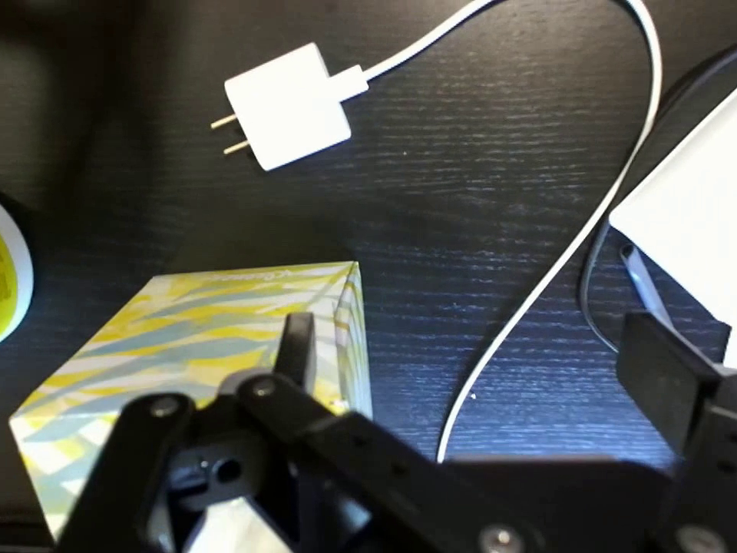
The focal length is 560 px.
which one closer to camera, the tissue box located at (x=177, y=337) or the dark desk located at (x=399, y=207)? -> the tissue box
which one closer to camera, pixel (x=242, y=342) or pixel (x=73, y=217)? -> pixel (x=242, y=342)
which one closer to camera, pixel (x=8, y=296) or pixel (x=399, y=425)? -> pixel (x=8, y=296)
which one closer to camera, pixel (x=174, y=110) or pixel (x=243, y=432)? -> pixel (x=243, y=432)
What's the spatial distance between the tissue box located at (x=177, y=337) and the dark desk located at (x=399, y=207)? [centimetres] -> 12.7 cm
